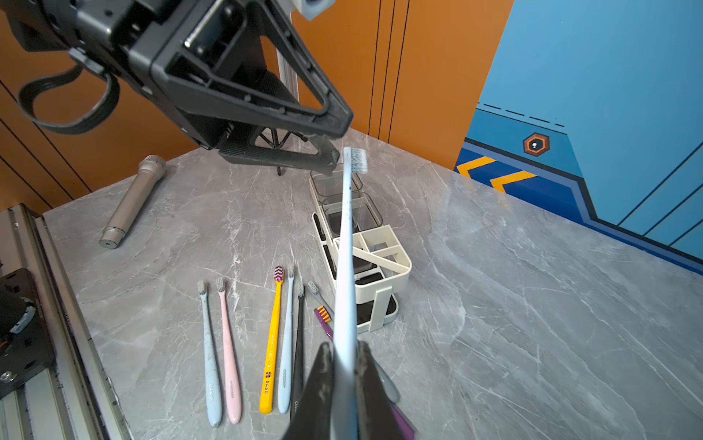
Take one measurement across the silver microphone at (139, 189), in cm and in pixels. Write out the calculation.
Actual size: about 22.1 cm
Edge pixels: (108, 248), (158, 156)
Size in the image = sqrt((158 - 108)^2 + (248 - 156)^2) = 105 px
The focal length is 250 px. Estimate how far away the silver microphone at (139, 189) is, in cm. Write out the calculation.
Depth = focal length * actual size / size in the image = 250 * 22.1 / 105 = 52.6 cm
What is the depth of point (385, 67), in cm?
63.1
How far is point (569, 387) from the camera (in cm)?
30.6
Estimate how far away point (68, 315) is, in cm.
35.6
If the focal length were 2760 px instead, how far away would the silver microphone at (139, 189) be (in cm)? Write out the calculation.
Depth = focal length * actual size / size in the image = 2760 * 22.1 / 105 = 580.9 cm
